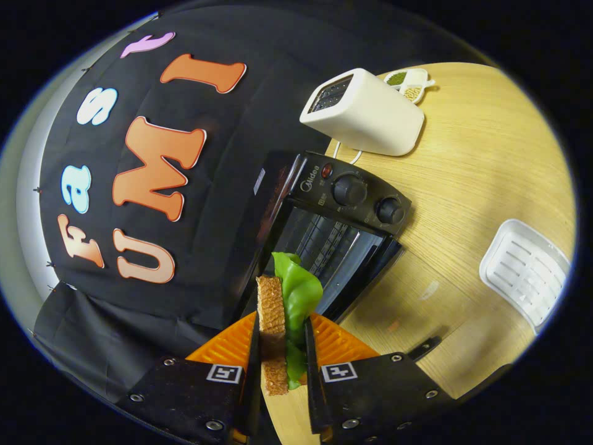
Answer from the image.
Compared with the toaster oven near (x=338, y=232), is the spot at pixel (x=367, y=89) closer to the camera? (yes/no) yes
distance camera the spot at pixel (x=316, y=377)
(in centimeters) 6.0 cm
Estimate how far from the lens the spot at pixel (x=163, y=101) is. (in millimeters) 439 mm
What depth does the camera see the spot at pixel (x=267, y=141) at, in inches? 23.5 in
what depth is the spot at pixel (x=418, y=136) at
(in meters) 0.282 m
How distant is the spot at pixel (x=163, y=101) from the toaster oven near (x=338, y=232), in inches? 27.8 in
